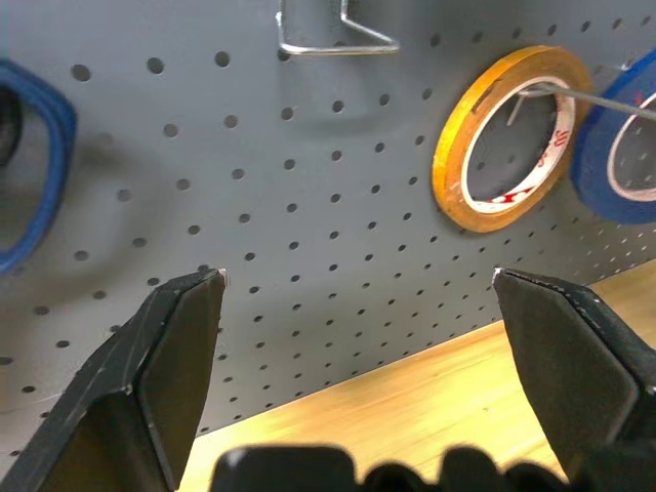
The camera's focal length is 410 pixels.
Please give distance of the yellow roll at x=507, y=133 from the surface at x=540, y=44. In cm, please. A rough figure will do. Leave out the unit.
5

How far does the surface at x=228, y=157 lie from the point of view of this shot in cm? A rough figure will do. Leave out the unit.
18

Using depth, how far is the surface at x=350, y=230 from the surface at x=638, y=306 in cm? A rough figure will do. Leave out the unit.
34

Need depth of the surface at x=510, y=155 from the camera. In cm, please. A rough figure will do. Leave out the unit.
24

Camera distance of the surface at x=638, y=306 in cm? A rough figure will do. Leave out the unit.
39

